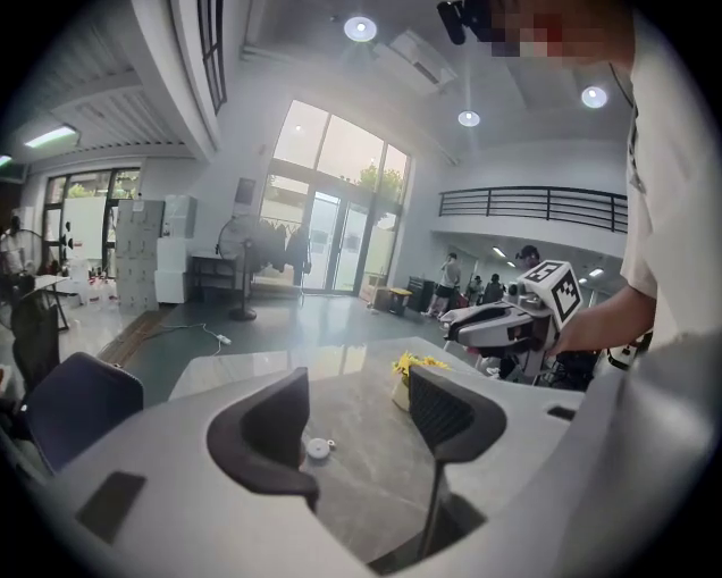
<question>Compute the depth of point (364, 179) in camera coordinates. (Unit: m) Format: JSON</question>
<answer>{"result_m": 3.934}</answer>
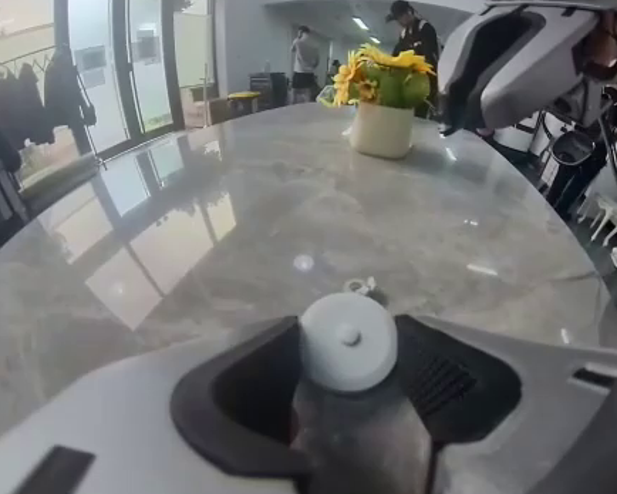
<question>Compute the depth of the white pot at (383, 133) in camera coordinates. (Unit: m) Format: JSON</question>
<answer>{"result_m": 0.282}</answer>
